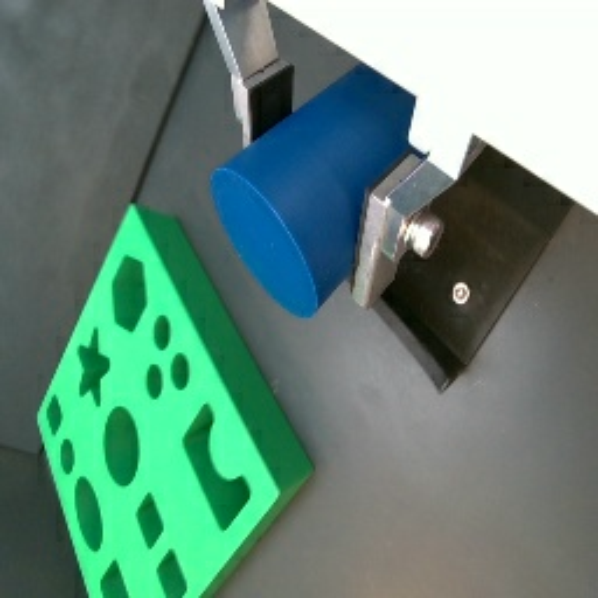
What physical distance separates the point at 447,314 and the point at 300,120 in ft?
0.47

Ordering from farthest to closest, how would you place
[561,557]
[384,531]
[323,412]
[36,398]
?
[36,398]
[323,412]
[384,531]
[561,557]

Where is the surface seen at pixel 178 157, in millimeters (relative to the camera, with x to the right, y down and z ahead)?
(-114, -109, 368)

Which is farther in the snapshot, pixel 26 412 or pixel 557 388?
pixel 26 412

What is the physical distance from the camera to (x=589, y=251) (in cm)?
19.8

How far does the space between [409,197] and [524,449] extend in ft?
0.56

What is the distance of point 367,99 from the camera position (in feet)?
0.47

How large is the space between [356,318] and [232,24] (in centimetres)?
17.5

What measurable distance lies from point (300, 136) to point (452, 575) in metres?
0.22

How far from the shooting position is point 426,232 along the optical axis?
106 millimetres

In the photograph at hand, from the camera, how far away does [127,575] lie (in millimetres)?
312

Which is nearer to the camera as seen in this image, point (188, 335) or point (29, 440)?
point (188, 335)

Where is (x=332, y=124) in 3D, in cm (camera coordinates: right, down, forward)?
(1.5, -4.8, 13.3)

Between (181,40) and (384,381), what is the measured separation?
11.94 inches

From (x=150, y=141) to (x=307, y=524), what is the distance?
314 mm

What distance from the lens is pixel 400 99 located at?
14.6 cm

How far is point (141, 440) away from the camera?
0.31 metres

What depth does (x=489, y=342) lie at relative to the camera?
221 millimetres

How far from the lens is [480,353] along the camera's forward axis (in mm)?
223

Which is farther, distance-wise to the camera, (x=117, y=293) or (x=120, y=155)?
(x=120, y=155)

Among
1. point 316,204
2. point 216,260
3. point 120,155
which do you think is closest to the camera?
point 316,204

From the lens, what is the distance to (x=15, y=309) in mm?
414

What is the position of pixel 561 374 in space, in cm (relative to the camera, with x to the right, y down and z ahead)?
(15.0, 3.1, 20.2)
